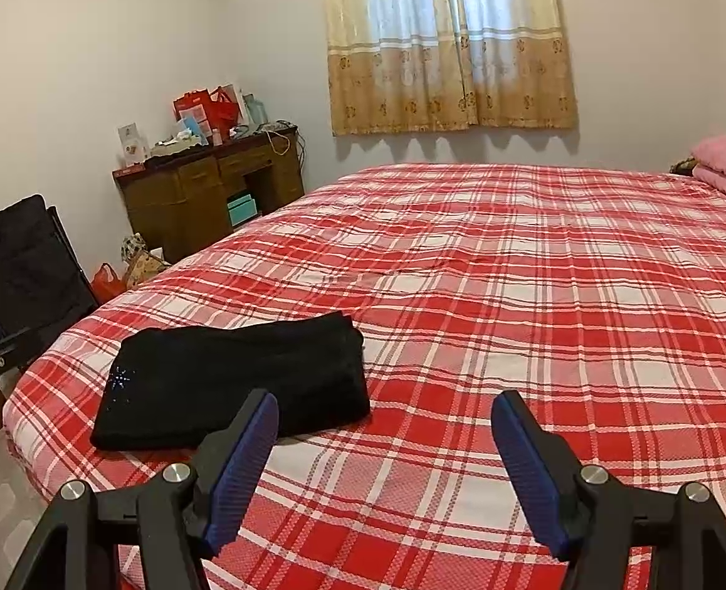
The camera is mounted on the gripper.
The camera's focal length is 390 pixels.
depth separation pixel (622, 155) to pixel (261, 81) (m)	0.7
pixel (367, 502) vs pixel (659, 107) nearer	pixel (367, 502)
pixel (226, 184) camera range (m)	2.1
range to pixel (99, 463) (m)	0.3
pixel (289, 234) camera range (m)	0.8
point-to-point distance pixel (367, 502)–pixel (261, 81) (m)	2.9
